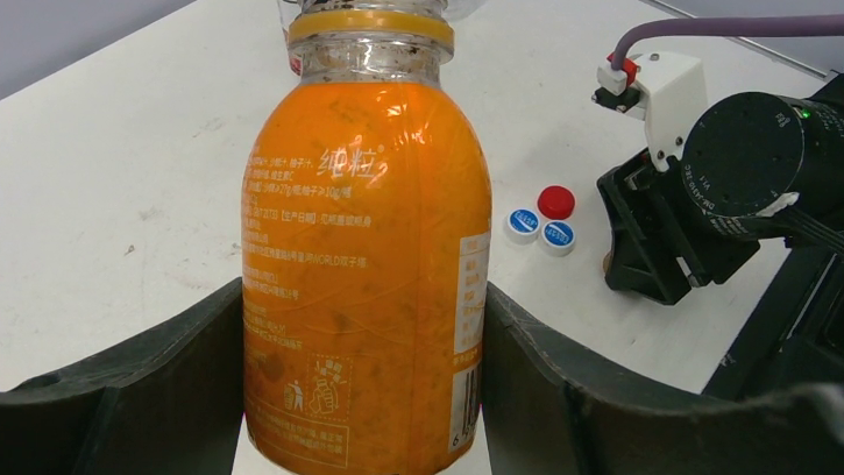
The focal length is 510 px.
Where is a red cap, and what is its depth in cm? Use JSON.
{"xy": [554, 203], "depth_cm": 45.6}
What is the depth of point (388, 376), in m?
0.103
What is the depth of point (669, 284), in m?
0.338
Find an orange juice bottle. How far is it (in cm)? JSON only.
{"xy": [366, 190], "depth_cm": 9.9}
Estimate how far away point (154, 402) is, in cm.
8.0
